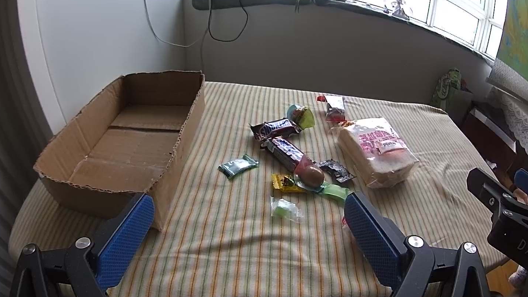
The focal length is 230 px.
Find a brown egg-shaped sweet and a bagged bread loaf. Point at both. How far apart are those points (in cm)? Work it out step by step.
Brown egg-shaped sweet: pixel (312, 176), depth ≈ 25.1 cm
Bagged bread loaf: pixel (381, 156), depth ≈ 26.0 cm
Gap in the image plane ≈ 10.3 cm
Depth gap = 26.0 − 25.1 = 0.9 cm
Total distance = √(gap in the image plane² + depth gap²) = √(10.3² + 0.9²) = 10.3 cm
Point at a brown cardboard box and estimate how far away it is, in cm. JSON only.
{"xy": [128, 141], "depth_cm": 30.5}
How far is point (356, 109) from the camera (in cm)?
42.4
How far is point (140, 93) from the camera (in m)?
0.385
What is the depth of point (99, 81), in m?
0.389
